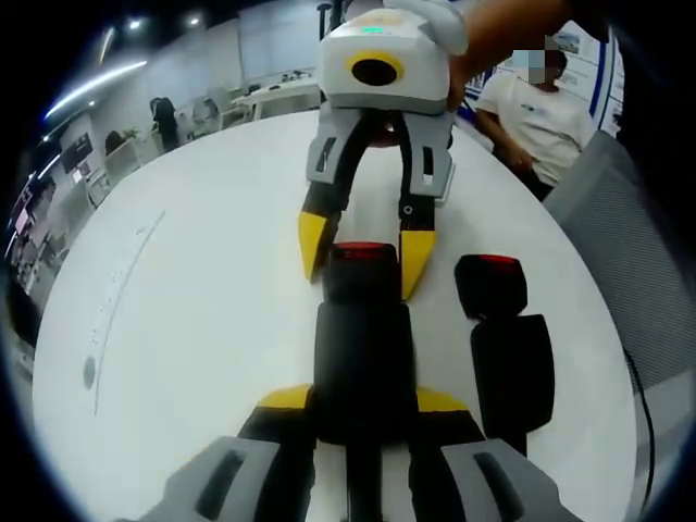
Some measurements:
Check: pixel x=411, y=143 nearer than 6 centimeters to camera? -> no
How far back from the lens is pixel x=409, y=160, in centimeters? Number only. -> 13.7
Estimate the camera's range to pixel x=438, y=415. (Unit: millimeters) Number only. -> 78
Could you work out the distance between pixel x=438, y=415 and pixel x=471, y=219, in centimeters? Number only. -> 20.4
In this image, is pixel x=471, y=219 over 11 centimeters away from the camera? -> yes
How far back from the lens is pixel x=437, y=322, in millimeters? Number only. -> 149
